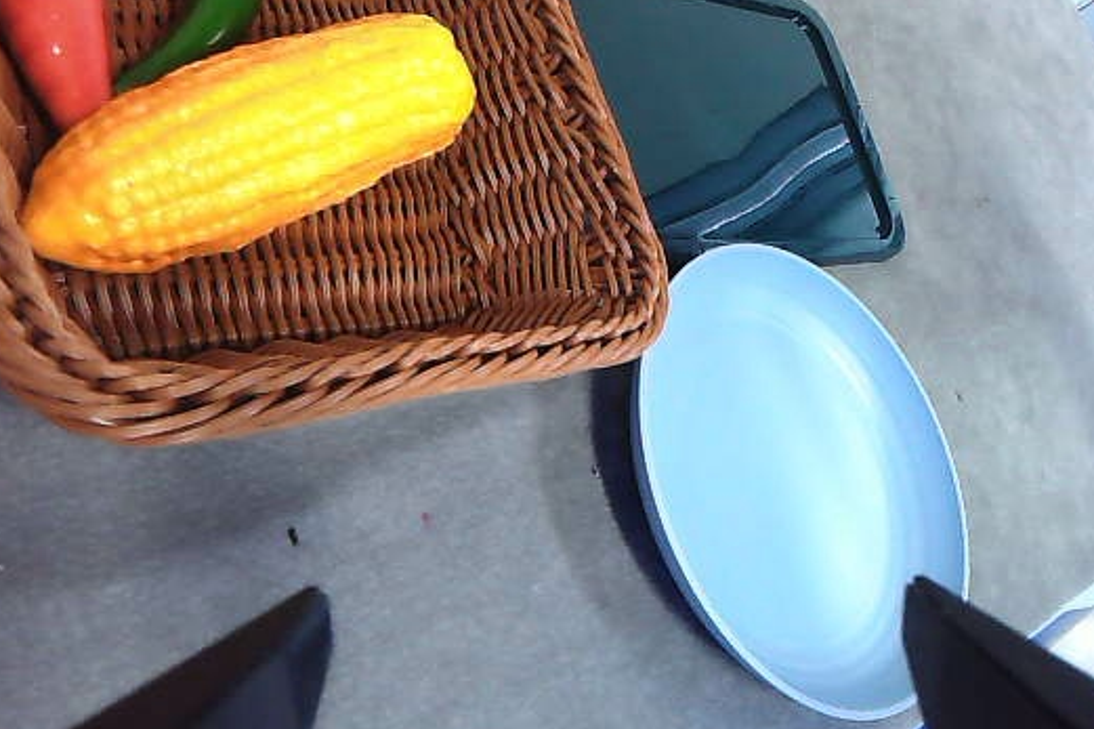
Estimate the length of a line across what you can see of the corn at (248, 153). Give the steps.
True size ≈ 4.6 cm
Edge pixels: (207, 59), (279, 225)
Size in the image = sqrt((279 - 207)^2 + (225 - 59)^2) = 181 px
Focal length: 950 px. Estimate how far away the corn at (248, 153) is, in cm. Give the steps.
Depth = focal length * true size / size in the image = 950 * 4.6 / 181 = 24.1 cm
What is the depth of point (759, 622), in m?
0.376
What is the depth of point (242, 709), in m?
0.099
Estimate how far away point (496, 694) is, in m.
0.296
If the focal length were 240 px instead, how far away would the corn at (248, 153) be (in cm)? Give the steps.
Depth = focal length * true size / size in the image = 240 * 4.6 / 181 = 6.1 cm
